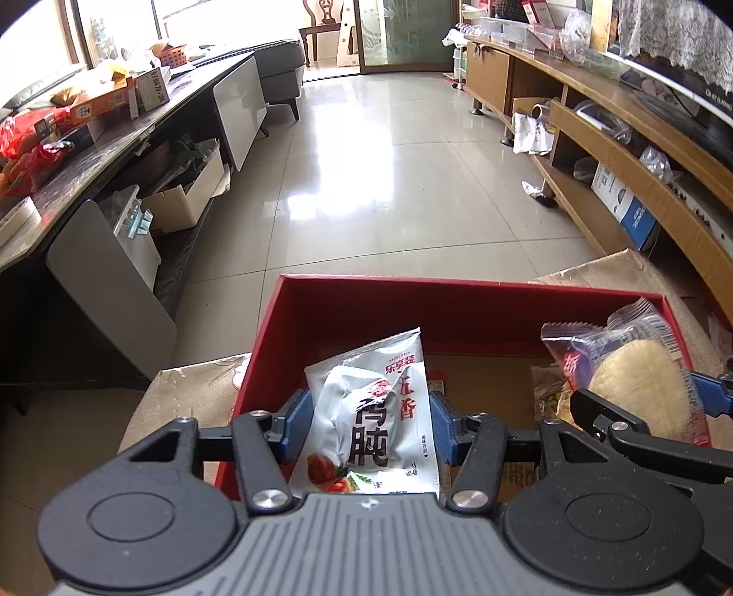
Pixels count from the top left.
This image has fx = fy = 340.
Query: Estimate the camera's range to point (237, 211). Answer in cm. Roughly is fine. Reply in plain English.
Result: Along the camera's viewing axis, point (237, 211) is 86 cm out.
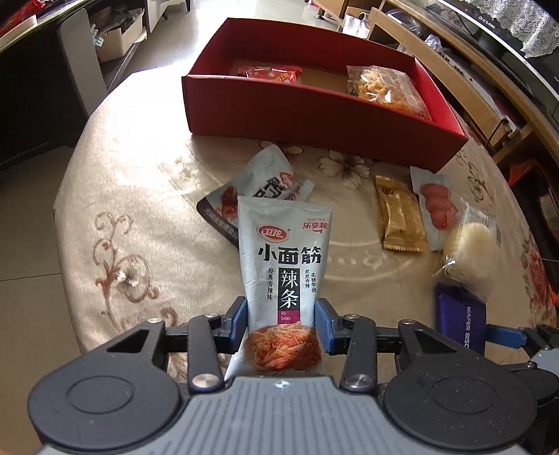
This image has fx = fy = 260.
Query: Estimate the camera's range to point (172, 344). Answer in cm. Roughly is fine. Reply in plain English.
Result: Along the camera's viewing axis, point (172, 344) is 9 cm out.
